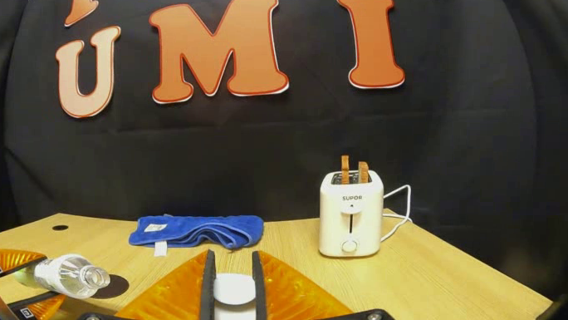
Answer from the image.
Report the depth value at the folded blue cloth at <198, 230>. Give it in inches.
22.8 inches

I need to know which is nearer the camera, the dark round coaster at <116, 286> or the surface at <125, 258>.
the dark round coaster at <116, 286>

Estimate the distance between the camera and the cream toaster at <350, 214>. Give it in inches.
18.0 inches

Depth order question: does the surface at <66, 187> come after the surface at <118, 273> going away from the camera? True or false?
true

